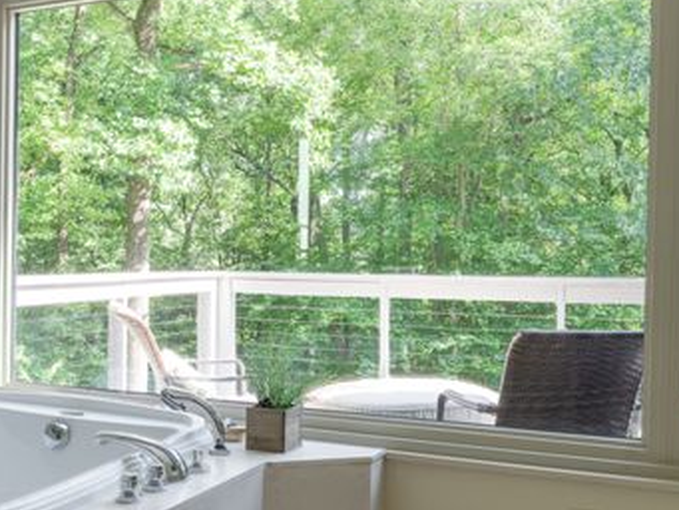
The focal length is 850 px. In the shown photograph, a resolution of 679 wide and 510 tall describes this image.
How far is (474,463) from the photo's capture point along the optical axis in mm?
2563

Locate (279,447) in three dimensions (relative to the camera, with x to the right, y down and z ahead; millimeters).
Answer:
(-178, 567, 2525)

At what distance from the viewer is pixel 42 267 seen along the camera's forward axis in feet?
10.9

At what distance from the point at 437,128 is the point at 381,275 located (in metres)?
0.51

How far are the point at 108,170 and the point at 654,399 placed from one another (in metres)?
2.08

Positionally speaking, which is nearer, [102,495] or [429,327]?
[102,495]

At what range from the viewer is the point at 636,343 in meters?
2.49

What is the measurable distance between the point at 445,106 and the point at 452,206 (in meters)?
0.31

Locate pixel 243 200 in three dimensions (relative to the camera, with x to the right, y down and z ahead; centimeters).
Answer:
(-34, -20, 305)

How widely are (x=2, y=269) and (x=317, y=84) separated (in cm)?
147

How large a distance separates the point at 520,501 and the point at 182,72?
1.89 meters

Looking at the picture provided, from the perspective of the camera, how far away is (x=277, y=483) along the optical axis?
8.02 ft

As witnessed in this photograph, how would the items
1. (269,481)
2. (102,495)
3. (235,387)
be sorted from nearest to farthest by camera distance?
(102,495), (269,481), (235,387)

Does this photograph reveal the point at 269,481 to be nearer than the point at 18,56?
Yes

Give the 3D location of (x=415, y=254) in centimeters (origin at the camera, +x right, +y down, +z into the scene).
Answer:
(24, 0, 277)

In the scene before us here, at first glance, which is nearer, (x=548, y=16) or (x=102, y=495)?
(x=102, y=495)

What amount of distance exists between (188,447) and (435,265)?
0.97m

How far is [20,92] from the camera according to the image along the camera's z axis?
10.9 feet

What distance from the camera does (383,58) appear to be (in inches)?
109

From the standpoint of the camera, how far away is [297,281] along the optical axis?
297 cm

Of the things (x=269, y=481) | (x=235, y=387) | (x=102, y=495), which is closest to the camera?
(x=102, y=495)

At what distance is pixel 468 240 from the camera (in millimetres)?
2698

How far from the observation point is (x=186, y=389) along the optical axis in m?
3.00
